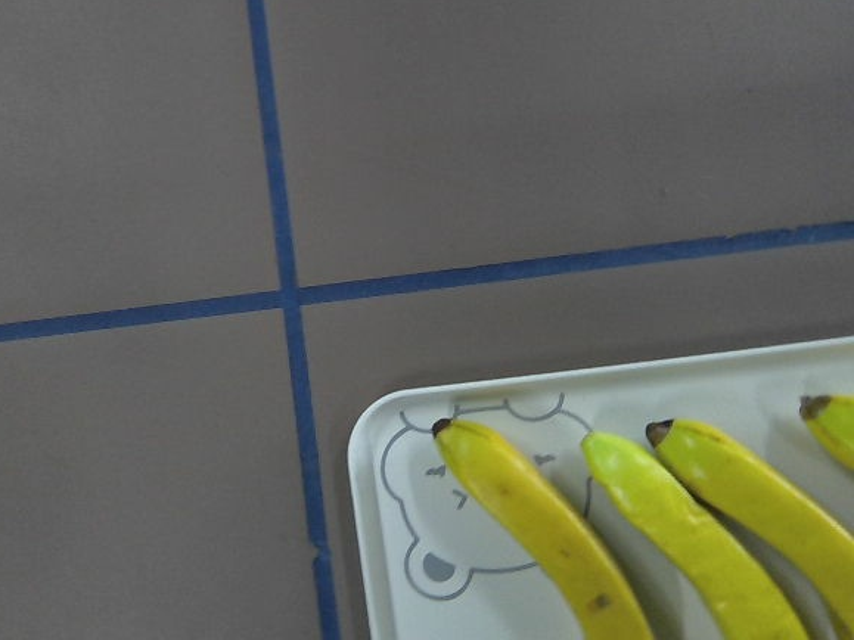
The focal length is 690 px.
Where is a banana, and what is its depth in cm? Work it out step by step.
Position in the image: (502, 478)
Opposite edges: (524, 546), (572, 507)
Size in pixels = sqrt((572 - 524)^2 + (546 - 507)^2) = 62 px
True size: about 2.9 cm
Depth = focal length * true size / size in pixels = 690 * 2.9 / 62 = 32.3 cm
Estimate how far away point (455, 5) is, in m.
0.384
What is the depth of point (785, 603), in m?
0.312
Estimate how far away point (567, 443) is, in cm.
35.7
